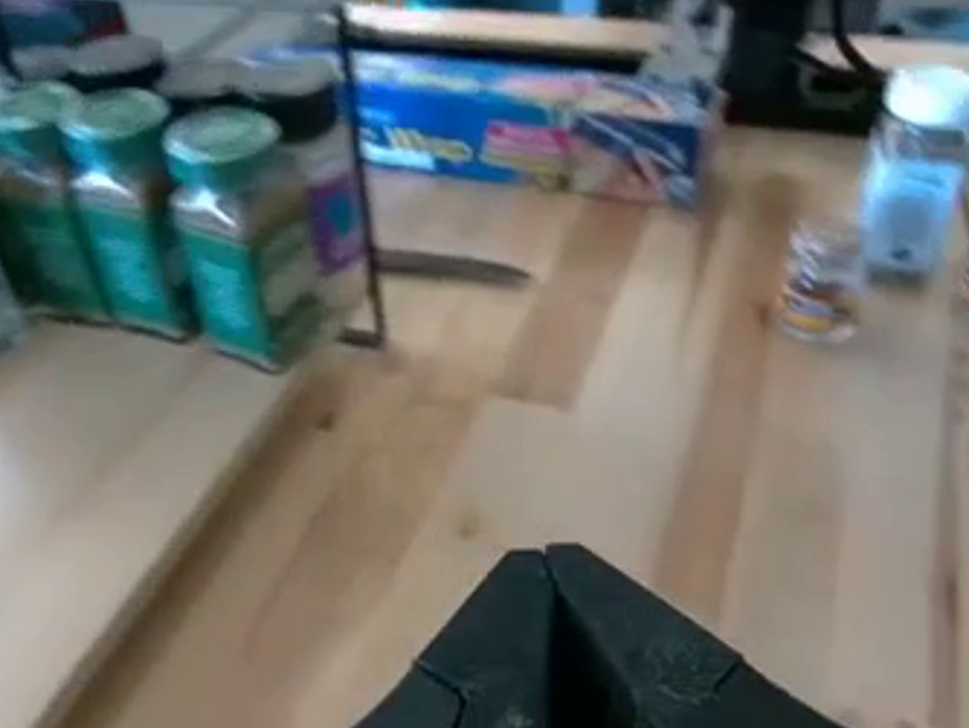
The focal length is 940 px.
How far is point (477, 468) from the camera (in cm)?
43.9
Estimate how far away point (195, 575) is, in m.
0.40
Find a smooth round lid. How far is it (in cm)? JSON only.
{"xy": [935, 94], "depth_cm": 46.0}
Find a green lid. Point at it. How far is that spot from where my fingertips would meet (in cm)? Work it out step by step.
Where the fingertips would meet: pixel (534, 590), depth ≈ 11.0 cm
Green lid: pixel (224, 140), depth ≈ 37.0 cm
Forward = object depth - fingertip depth = 37.0 - 11.0 = 26.0 cm
Right of the fingertips ≈ -9.8 cm
Down from the fingertips ≈ -13.2 cm
Total distance = √(forward² + right² + down²) = √(26.0² + (-9.8)² + (-13.2)²) = 30.8 cm
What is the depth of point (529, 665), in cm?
7.4
